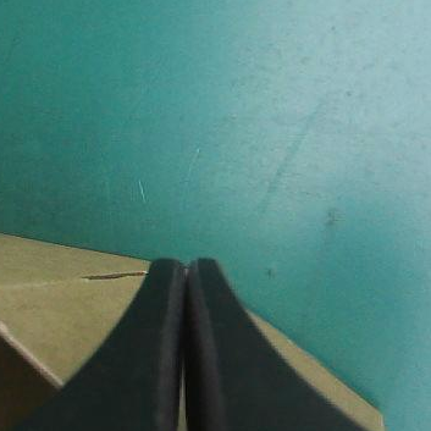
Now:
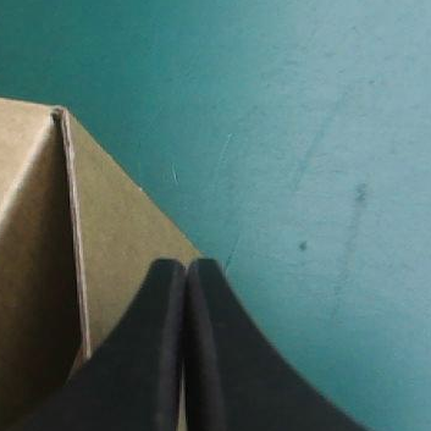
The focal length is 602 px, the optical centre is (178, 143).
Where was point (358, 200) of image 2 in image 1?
[328, 226]
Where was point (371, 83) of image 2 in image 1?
[349, 95]
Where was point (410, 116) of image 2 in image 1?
[388, 135]
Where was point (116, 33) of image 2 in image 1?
[78, 28]
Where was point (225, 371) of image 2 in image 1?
on the gripper
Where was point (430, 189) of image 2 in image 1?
[404, 217]
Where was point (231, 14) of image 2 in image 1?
[200, 7]
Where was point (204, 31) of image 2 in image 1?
[171, 27]
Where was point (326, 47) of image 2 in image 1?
[302, 50]
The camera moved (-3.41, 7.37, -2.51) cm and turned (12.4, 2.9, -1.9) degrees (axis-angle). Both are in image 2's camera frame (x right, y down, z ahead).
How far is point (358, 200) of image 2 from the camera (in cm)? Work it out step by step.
In image 1: (328, 226)
Lens distortion: small
Without the rotation = (328, 226) rotated by (-12.4, -2.9, 1.9) degrees = (298, 368)
Parallax in y = 368 - 200 = 168 px
Pixels from centre = 368 - 143 = 225 px
Depth = (focal length · move down - pixels from centre · move ahead) / parallax = (602 · 7.37 - 225 · (-2.51)) / 168 = (4436.74 - (-564.75)) / 168 = 5001.49 / 168 = 29.8 cm
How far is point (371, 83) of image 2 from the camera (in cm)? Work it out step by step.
In image 1: (349, 95)
Lens distortion: small
Without the rotation = (349, 95) rotated by (-12.4, -2.9, 1.9) degrees = (317, 231)
Parallax in y = 231 - 83 = 148 px
Pixels from centre = 231 - 143 = 88 px
Depth = (focal length · move down - pixels from centre · move ahead) / parallax = (602 · 7.37 - 88 · (-2.51)) / 148 = (4436.74 - (-220.88)) / 148 = 4657.62 / 148 = 31.5 cm
